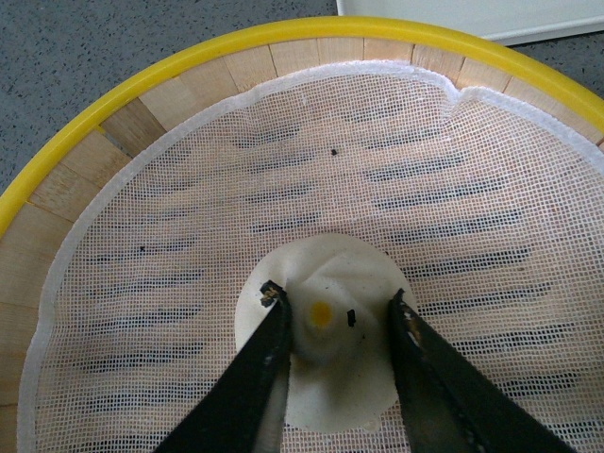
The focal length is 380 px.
Report the depth value at the point at (189, 221). I need it in meters. No need to be exact. Answer in JSON. -> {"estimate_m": 0.15}
Does the point at (138, 222) lie beyond 0.3 metres of the camera? Answer in JSON. -> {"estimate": false}
Depth of the point at (263, 52) minus depth of the point at (554, 111) in meters? No need to be exact. Answer in JSON. -> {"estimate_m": 0.02}
what depth is the point at (411, 272) at
I need it in meters. No need to be exact. Answer in JSON. -> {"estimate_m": 0.13}
Give me the direct distance from the point at (176, 361) to the point at (554, 111). I need it in meters. No need to be exact. Answer in JSON. -> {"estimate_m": 0.15}
From this vantage point, how far off is the point at (176, 361) in meters? No need to be exact. Answer in JSON. -> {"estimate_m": 0.13}
